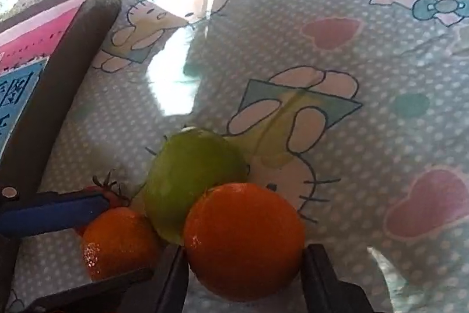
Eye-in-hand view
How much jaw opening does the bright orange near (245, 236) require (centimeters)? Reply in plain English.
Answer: To fit around the bright orange near (245, 236), the fingers should spread 3.8 centimeters.
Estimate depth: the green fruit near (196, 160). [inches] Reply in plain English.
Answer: The camera is separated from the green fruit near (196, 160) by 5.8 inches.
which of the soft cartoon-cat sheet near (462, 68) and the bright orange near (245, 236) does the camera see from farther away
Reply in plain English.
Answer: In terms of distance to the camera, between the soft cartoon-cat sheet near (462, 68) and the bright orange near (245, 236) the larger belongs to the soft cartoon-cat sheet.
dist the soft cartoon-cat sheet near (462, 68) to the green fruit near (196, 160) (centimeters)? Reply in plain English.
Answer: The estimated distance from the green fruit near (196, 160) to the soft cartoon-cat sheet near (462, 68) is 13.5 centimeters.
